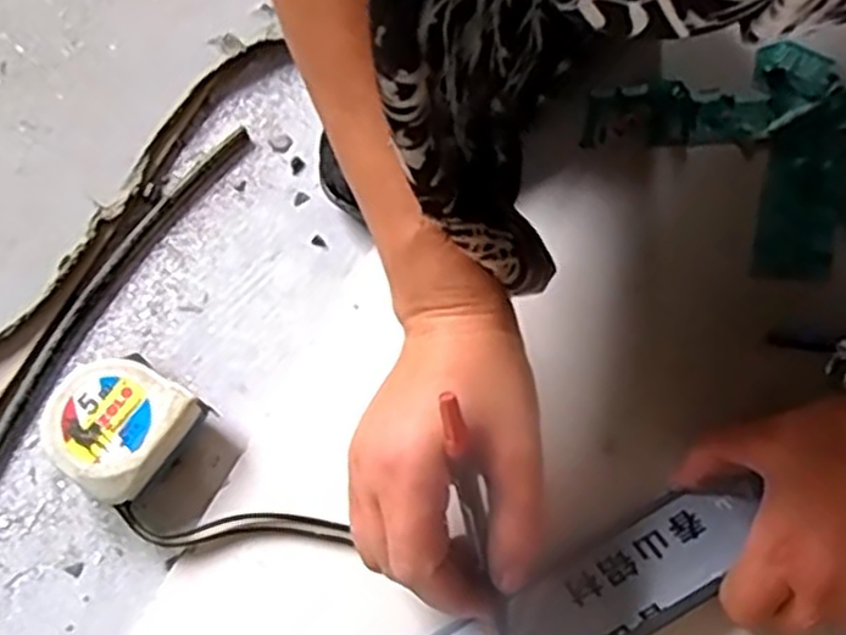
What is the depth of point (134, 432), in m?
0.431
